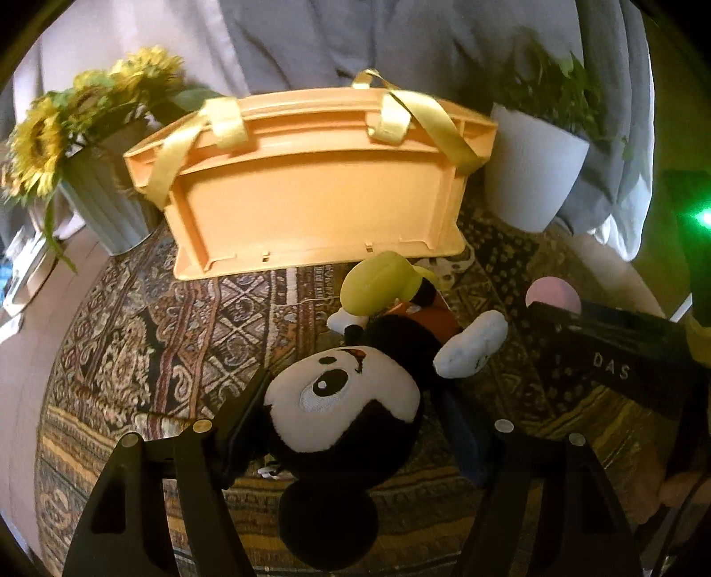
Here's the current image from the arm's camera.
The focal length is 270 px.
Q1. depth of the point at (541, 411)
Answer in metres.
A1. 0.156 metres

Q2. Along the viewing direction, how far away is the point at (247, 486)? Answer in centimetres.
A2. 12.8 centimetres

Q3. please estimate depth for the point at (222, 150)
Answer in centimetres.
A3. 14.4 centimetres

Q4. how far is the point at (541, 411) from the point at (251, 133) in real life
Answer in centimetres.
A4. 28.3 centimetres

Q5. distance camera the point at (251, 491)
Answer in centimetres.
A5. 12.6 centimetres

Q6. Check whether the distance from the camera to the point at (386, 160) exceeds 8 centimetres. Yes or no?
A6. yes

